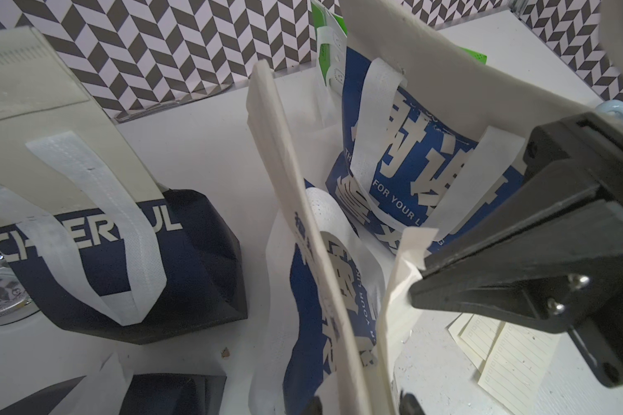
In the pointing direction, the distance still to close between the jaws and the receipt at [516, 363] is 18.5 centimeters.
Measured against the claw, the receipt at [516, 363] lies right.
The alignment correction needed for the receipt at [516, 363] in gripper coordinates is 20.9 centimeters to the right and 19.0 centimeters down.
